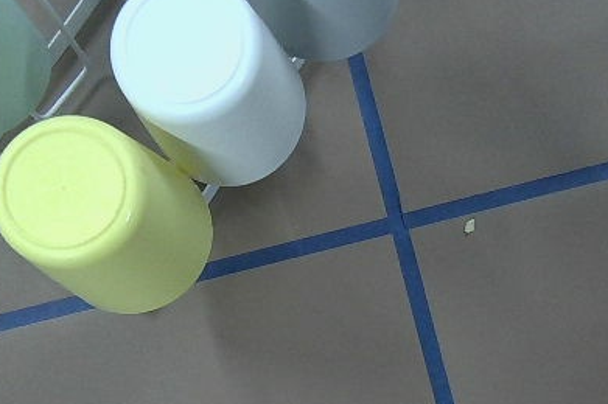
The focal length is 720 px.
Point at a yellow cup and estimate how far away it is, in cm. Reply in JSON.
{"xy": [98, 212], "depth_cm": 25.8}
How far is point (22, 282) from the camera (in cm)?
42.1
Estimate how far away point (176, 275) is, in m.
0.316
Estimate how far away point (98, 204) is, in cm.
25.8
